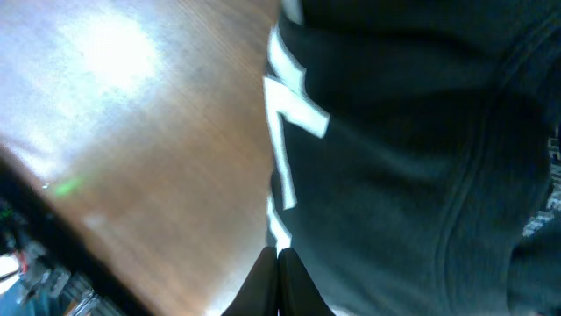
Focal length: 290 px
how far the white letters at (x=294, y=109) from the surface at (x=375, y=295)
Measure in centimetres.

13 cm.

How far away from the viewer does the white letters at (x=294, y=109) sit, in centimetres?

18 cm.

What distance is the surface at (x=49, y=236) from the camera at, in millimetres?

328 mm.

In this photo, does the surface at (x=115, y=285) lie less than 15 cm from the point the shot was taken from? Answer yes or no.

No.

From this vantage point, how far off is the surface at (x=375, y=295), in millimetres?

179 mm.

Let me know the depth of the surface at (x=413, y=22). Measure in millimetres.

146 mm.

